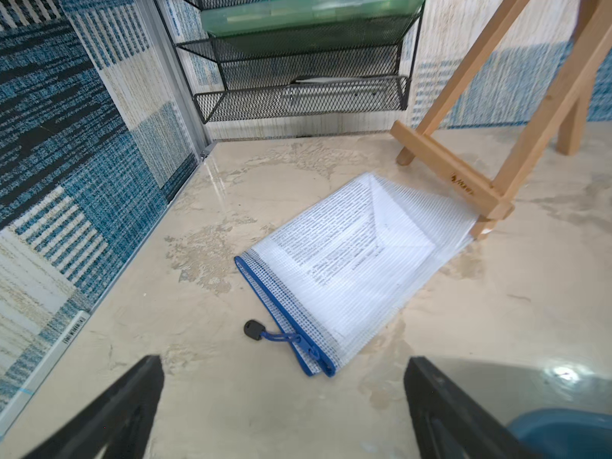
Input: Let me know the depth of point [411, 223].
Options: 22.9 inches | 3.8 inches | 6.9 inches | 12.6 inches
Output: 12.6 inches
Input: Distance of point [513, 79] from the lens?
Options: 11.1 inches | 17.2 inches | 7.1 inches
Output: 17.2 inches
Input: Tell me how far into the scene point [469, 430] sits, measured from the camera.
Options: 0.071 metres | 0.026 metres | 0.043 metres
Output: 0.071 metres
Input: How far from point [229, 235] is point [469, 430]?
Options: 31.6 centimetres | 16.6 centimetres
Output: 31.6 centimetres
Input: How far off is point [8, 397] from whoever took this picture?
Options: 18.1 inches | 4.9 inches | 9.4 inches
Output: 9.4 inches
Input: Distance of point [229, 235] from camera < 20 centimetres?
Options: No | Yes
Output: No
